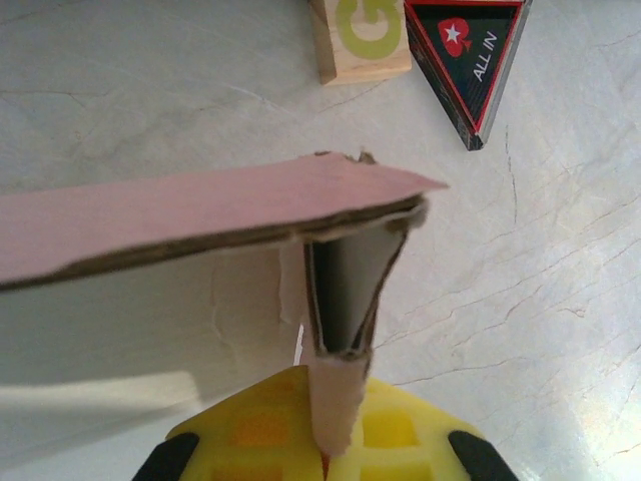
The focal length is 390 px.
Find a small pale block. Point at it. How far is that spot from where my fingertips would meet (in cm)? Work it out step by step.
Where the fingertips would meet: pixel (322, 390), depth: about 9.3 cm
Small pale block: pixel (359, 34), depth: about 12.9 cm
Forward = object depth - fingertip depth = 12.9 - 9.3 = 3.6 cm
Right of the fingertips: about 1.3 cm
Down from the fingertips: about -10.4 cm
Distance = sqrt(forward^2 + right^2 + down^2) = sqrt(3.6^2 + 1.3^2 + (-10.4)^2) = 11.1 cm
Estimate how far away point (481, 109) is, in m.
0.161
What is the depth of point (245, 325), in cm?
13.9
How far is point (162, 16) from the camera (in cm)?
12.0
